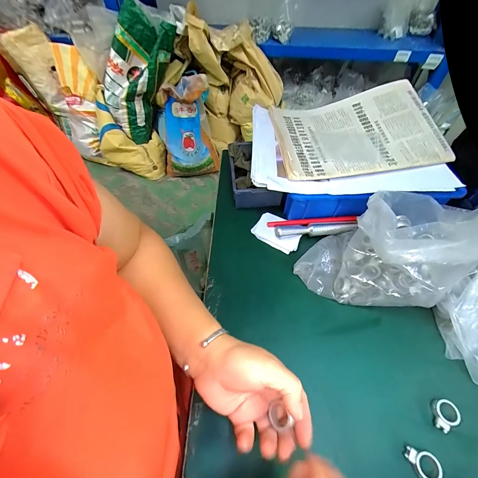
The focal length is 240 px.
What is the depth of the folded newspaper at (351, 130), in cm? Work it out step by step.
Edges: (280, 152), (432, 118)
True size ≈ 27.9 cm
Size in pixels = √((432 − 280)² + (152 − 118)²) = 156 px
Distance = focal length × true size ÷ size in pixels = 240 × 27.9 ÷ 156 = 42.9 cm
